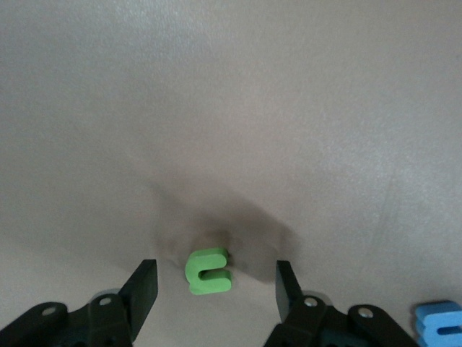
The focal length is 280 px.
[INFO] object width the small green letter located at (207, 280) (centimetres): 2.1
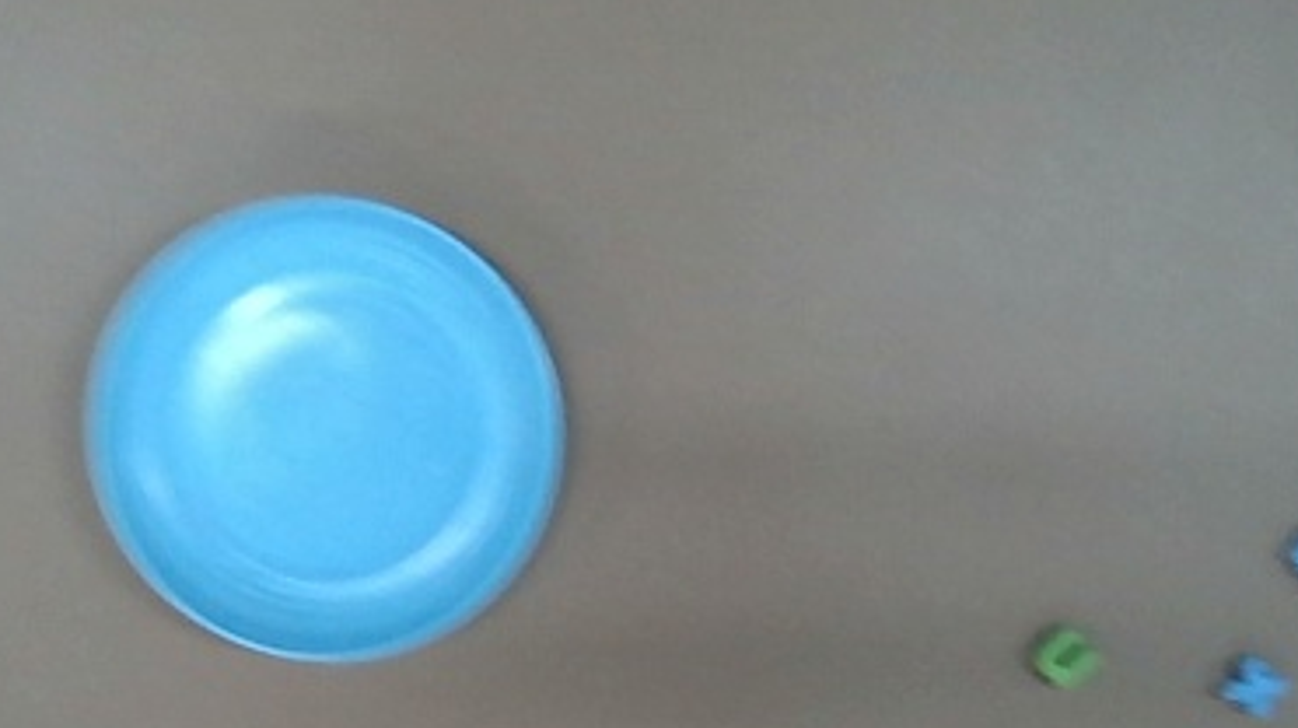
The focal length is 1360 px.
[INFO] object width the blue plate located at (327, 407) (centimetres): 20.4
